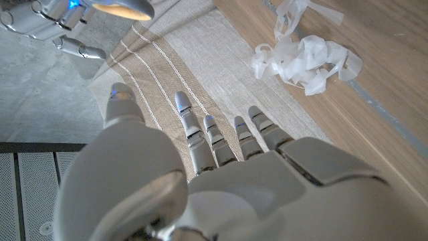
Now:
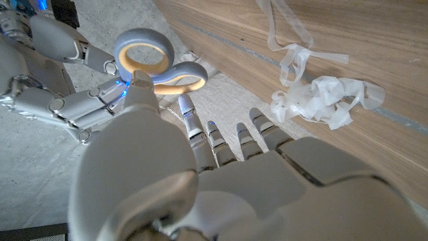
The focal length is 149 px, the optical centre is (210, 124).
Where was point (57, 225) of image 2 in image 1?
[43, 144]
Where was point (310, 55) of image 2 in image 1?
[308, 6]
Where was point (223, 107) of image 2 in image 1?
[213, 53]
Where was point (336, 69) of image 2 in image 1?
[327, 29]
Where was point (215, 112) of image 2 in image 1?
[203, 57]
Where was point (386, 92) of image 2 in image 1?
[363, 66]
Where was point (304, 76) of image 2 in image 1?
[296, 31]
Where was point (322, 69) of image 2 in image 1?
[315, 26]
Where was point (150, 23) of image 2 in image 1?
out of view
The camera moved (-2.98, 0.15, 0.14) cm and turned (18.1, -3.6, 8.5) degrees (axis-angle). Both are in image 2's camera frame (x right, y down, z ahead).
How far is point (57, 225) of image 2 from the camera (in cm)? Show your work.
In image 1: (43, 144)
Lens distortion: small, but non-square pixels can throw off triangulation
Depth ≈ 109.4 cm
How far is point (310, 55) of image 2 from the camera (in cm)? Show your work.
In image 1: (308, 6)
Lens distortion: small, but non-square pixels can throw off triangulation
Depth ≈ 25.4 cm
